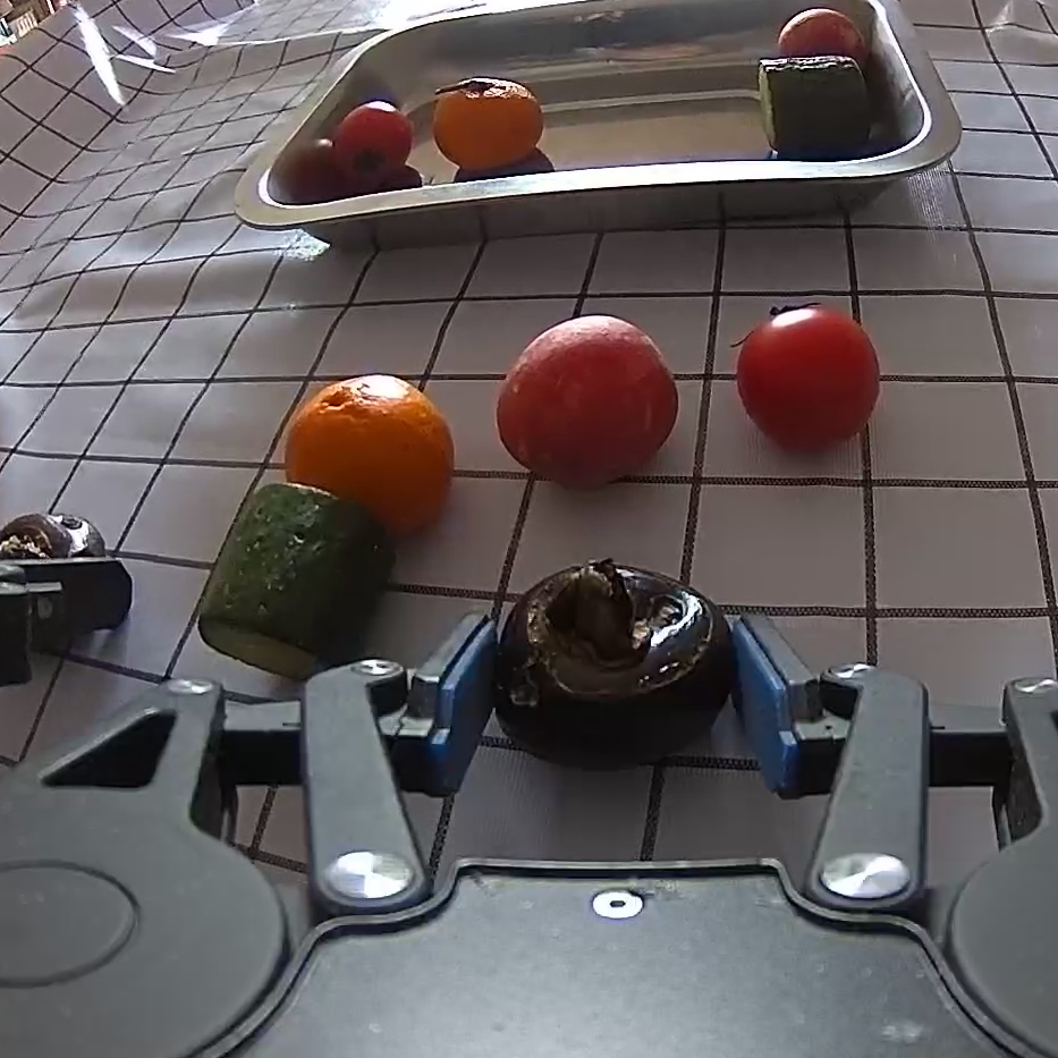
Suppose the pinkish-red round fruit at column 586, row 400 is rotated so it points at the orange at column 371, row 449. Does it then point left or right in the camera's view?
Answer: left
Poking the orange at column 371, row 449 so it drifts away from the pinkish-red round fruit at column 586, row 400: right or left side, as the camera sees it?
Answer: right
